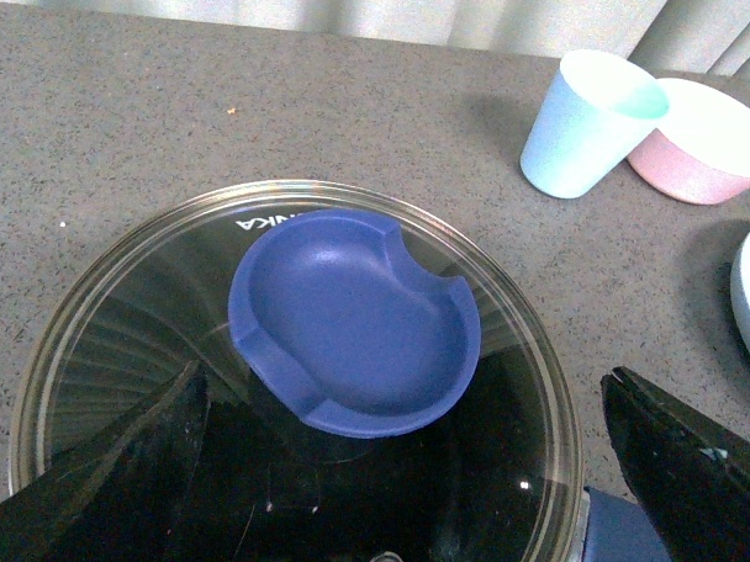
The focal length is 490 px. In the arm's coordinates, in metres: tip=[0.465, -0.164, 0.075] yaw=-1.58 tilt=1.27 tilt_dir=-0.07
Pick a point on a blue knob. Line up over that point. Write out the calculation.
Blue knob: pixel (354, 324)
Where the gripper would land: (386, 403)
Gap right in the picture ≈ -0.007 m
Gap up in the picture ≈ 0.021 m
Picture right, in the arm's axes = (cos(yaw), sin(yaw)) = (cos(-1.58), sin(-1.58)) = (-0.009, -1.000)
Picture up, in the arm's axes = (-sin(yaw), cos(yaw)) = (1.000, -0.009)
Move = gap right × picture right + gap up × picture up = -0.007 × (-0.009, -1.000) + 0.021 × (1.000, -0.009) = (0.021, 0.007) m
Goal = tip + move = (0.465, -0.164) + (0.021, 0.007) = (0.486, -0.157) m
Length of the move = √(0.021² + 0.007²) = 0.022 m
Lined up before the move (within 0.02 m)? 0.022 ≥ 0.02, so no
